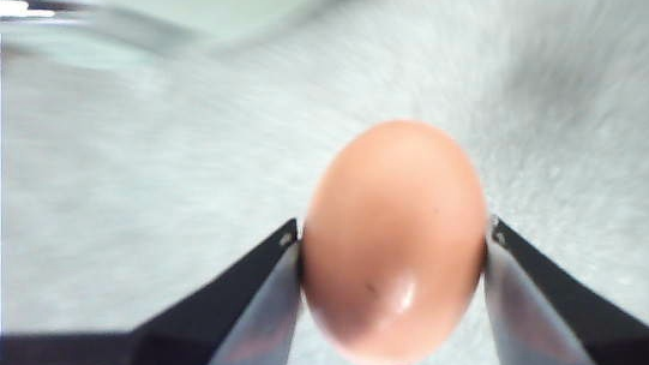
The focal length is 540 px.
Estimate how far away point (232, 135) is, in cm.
25.7
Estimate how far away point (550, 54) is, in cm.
23.1
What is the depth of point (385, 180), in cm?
11.2
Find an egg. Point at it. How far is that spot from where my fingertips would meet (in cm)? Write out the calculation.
Where the fingertips would meet: at (392, 232), depth ≈ 13.4 cm
Egg: at (392, 243), depth ≈ 10.6 cm
Ahead = object depth − fingertip depth = 10.6 − 13.4 = -2.8 cm
Right of the fingertips ≈ 0.0 cm
Down from the fingertips ≈ -0.3 cm
Total distance = √(ahead² + right² + down²) = √((-2.8)² + 0.0² + (-0.3)²) = 2.8 cm
